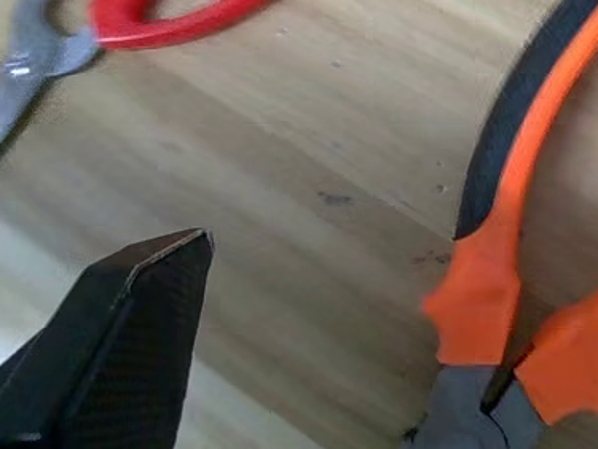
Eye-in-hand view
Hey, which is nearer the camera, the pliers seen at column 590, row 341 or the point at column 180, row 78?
The pliers seen at column 590, row 341.

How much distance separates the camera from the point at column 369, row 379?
About 14.6 cm.

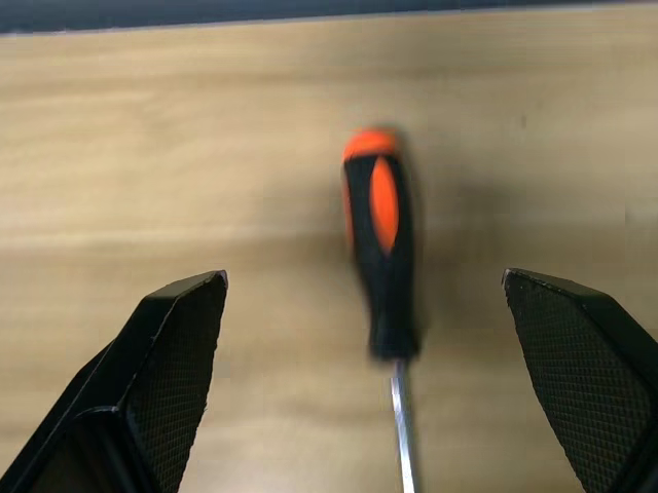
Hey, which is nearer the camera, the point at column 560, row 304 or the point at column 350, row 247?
The point at column 560, row 304.

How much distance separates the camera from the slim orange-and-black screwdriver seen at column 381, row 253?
About 15.0 cm.

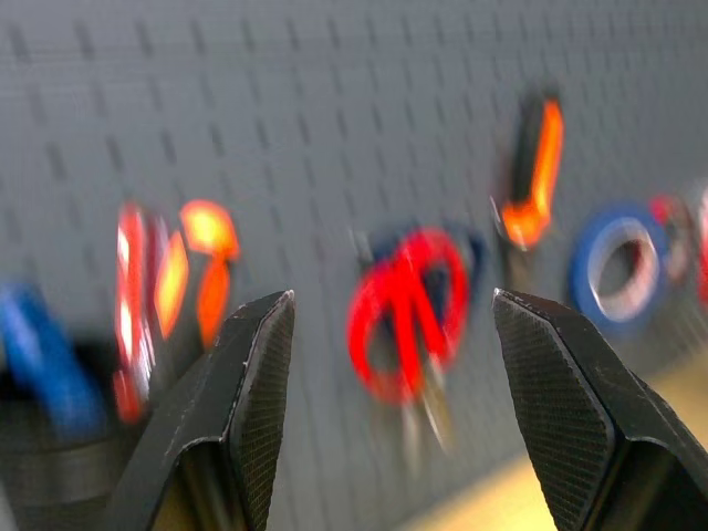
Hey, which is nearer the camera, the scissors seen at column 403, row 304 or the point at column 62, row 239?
The point at column 62, row 239.

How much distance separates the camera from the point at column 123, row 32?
About 21.5 cm.

